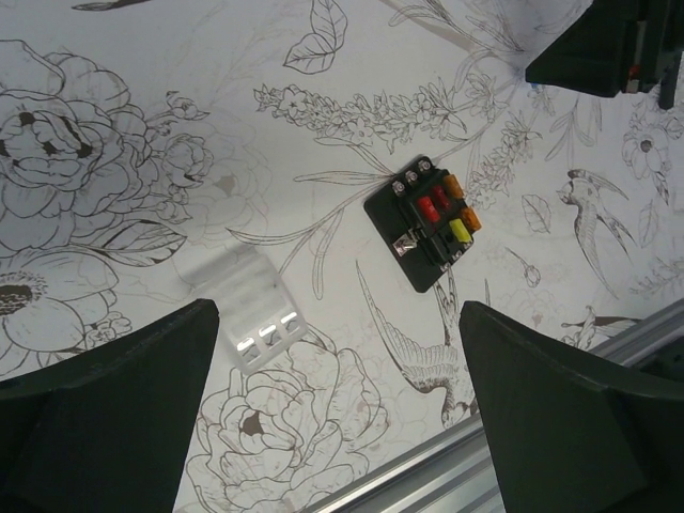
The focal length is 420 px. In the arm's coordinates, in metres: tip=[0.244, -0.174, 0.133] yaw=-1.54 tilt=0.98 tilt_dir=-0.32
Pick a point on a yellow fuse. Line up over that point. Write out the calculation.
Yellow fuse: pixel (456, 224)
Spot straight below the gripper: (247, 291)
Error right in the picture ≈ 0.153 m
Error up in the picture ≈ 0.045 m
Picture right, in the arm's axes = (cos(yaw), sin(yaw)) = (cos(-1.54), sin(-1.54)) = (0.031, -1.000)
Picture up, in the arm's axes = (-sin(yaw), cos(yaw)) = (1.000, 0.031)
Move = error right × picture right + error up × picture up = 0.153 × (0.031, -1.000) + 0.045 × (1.000, 0.031) = (0.050, -0.152) m
Goal = tip + move = (0.244, -0.174) + (0.050, -0.152) = (0.294, -0.326) m
Length of the move = √(0.050² + (-0.152)²) = 0.160 m
Lined up to begin with (within 0.02 m)? 0.160 ≥ 0.02, so no
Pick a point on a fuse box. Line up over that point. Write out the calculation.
Fuse box: pixel (423, 219)
Spot straight below the gripper: (247, 291)
Error right in the picture ≈ 0.129 m
Error up in the picture ≈ 0.049 m
Picture right, in the arm's axes = (cos(yaw), sin(yaw)) = (cos(-1.54), sin(-1.54)) = (0.031, -1.000)
Picture up, in the arm's axes = (-sin(yaw), cos(yaw)) = (1.000, 0.031)
Move = error right × picture right + error up × picture up = 0.129 × (0.031, -1.000) + 0.049 × (1.000, 0.031) = (0.053, -0.127) m
Goal = tip + move = (0.244, -0.174) + (0.053, -0.127) = (0.297, -0.301) m
Length of the move = √(0.053² + (-0.127)²) = 0.138 m
Lined up to begin with (within 0.02 m)? 0.138 ≥ 0.02, so no
